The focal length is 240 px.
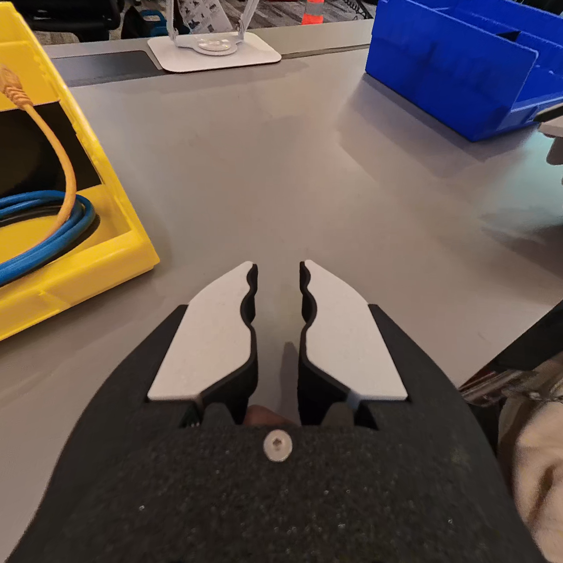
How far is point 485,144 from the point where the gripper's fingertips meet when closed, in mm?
419

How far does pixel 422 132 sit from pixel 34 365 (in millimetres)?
512

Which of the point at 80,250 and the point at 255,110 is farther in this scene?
the point at 255,110

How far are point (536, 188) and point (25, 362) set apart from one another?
550 millimetres

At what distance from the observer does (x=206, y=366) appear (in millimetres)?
69

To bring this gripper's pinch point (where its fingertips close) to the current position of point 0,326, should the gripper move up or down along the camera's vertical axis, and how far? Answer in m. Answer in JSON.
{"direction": "down", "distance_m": 0.036}

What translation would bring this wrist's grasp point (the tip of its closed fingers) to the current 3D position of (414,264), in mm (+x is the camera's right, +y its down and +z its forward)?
(130, -6, 84)

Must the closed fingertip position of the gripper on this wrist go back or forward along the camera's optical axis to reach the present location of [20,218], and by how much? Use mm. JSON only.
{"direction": "forward", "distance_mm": 70}

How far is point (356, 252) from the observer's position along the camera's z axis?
230mm

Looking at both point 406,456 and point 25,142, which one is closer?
point 406,456

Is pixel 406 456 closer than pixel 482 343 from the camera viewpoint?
Yes

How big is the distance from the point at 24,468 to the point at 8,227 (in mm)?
198

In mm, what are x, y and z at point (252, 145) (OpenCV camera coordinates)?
(-38, -179, 310)

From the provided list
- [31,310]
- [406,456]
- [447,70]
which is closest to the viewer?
[406,456]

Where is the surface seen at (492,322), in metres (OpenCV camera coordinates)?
(0.180, 0.035, 0.201)

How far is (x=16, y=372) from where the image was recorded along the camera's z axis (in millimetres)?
157

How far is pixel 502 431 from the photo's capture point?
0.727 feet

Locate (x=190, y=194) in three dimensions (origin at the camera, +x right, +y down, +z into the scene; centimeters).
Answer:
(-9.9, -9.4, 25.5)

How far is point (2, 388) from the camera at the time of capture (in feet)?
0.50

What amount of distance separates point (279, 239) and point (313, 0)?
2.07 m

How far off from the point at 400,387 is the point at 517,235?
0.31 m

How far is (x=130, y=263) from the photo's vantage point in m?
0.16

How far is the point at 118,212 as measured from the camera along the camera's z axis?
0.746 ft

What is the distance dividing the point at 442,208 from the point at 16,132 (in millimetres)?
405

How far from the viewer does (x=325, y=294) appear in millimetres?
100

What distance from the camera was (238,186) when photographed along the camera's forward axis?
0.27m

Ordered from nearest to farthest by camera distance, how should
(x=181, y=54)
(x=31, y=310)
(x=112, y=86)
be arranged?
(x=31, y=310)
(x=112, y=86)
(x=181, y=54)
